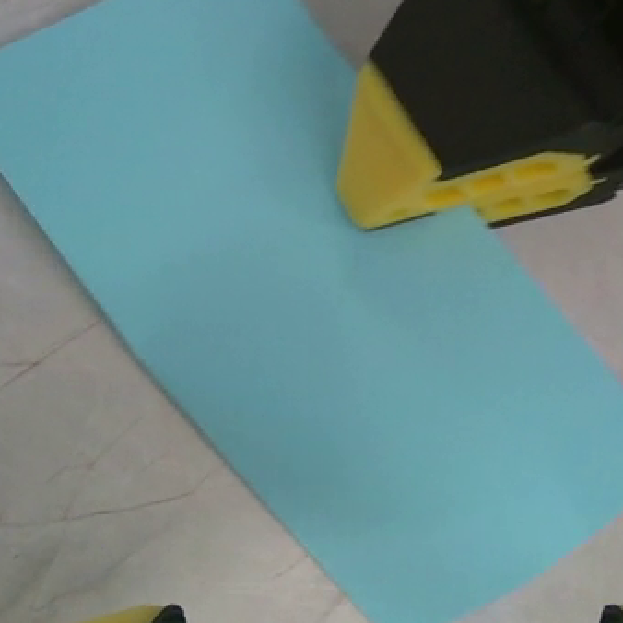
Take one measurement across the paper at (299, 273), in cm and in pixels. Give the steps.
Real size ≈ 20.3 cm
Opposite edges: (86, 12), (541, 570)
Size in pixels = √((541 - 86)² + (570 - 12)²) = 720 px
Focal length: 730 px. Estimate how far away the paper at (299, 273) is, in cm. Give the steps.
Depth = focal length × real size / size in pixels = 730 × 20.3 / 720 = 20.6 cm
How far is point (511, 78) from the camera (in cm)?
15.9
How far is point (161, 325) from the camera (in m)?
0.195
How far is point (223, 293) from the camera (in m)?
0.200
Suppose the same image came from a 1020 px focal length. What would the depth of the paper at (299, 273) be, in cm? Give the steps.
Depth = focal length × real size / size in pixels = 1020 × 20.3 / 720 = 28.8 cm
